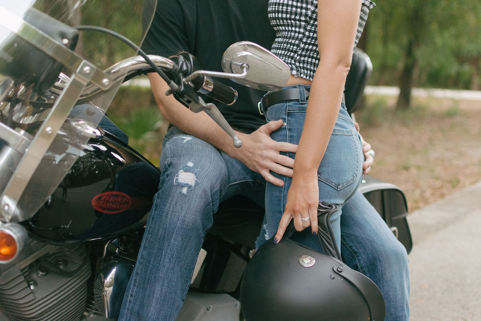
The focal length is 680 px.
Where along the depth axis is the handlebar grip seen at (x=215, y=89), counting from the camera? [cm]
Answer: Its depth is about 153.6 cm.
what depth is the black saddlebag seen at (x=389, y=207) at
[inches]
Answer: The depth is 88.0 in.
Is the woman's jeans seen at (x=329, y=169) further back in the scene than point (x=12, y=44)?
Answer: Yes
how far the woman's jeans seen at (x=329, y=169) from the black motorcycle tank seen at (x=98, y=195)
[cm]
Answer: Just about 54.6 cm.
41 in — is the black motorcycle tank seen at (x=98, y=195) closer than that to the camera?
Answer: No
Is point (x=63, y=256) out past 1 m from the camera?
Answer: Yes
